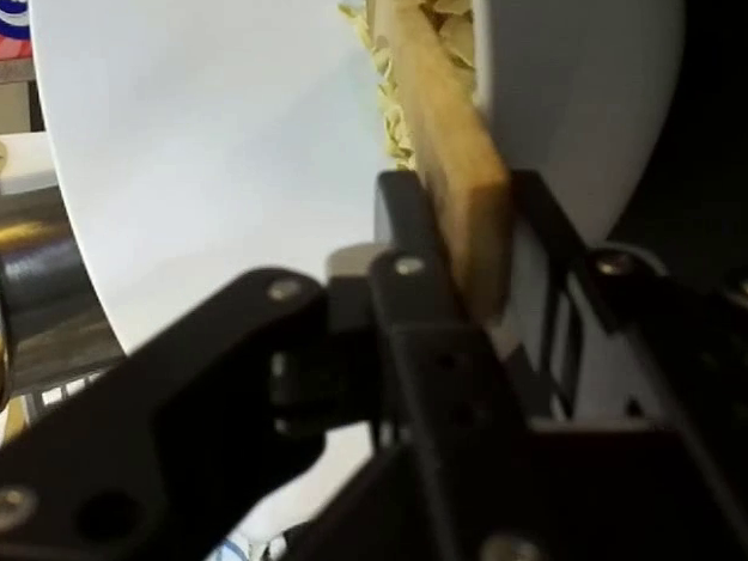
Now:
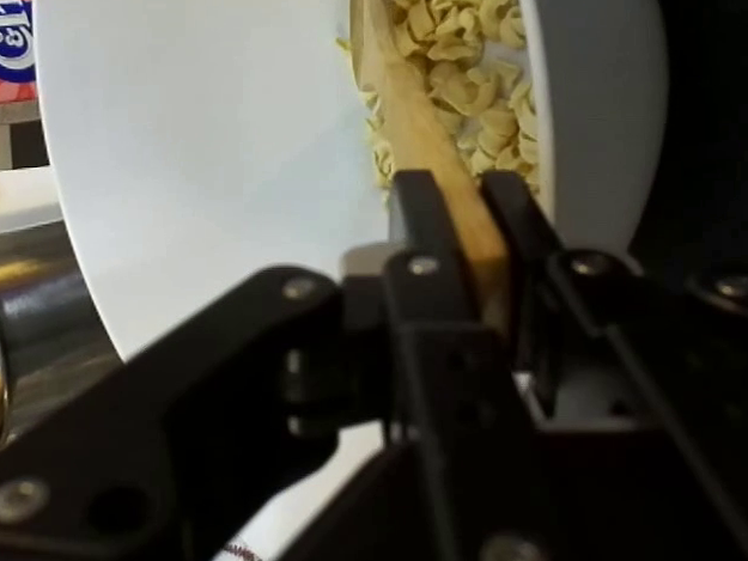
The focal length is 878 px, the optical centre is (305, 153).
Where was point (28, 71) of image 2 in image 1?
[26, 30]
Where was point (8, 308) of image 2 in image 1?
[10, 270]
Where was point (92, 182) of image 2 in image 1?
[84, 138]
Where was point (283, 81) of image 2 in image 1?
[285, 38]
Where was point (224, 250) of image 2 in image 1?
[220, 212]
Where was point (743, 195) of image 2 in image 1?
out of view
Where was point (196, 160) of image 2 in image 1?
[193, 118]
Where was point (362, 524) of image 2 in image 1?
on the gripper
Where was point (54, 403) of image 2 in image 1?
[56, 367]
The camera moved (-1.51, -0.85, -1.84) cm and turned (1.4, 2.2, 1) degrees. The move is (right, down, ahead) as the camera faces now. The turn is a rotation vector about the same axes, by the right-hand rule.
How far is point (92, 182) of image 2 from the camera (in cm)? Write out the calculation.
In image 1: (84, 138)
Lens distortion: small
Corrected for the turn = (84, 138) rotated by (-1.4, -2.2, -1) degrees = (48, 164)
Disparity in x = 48 - 92 = -44 px
Pixels from centre = 48 - 305 = -257 px
Depth = (focal length * move right - pixels from centre * move ahead) / disparity = (878 * (-1.51) - (-257) * (-1.84)) / (-44) = (-1325.78 - 472.88) / (-44) = -1798.66 / (-44) = 40.9 cm
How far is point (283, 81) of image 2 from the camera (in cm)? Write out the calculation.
In image 1: (285, 38)
Lens distortion: small
Corrected for the turn = (285, 38) rotated by (-1.4, -2.2, -1) degrees = (250, 60)
Disparity in x = 250 - 283 = -33 px
Pixels from centre = 250 - 305 = -55 px
Depth = (focal length * move right - pixels from centre * move ahead) / disparity = (878 * (-1.51) - (-55) * (-1.84)) / (-33) = (-1325.78 - 101.2) / (-33) = -1426.98 / (-33) = 43.2 cm
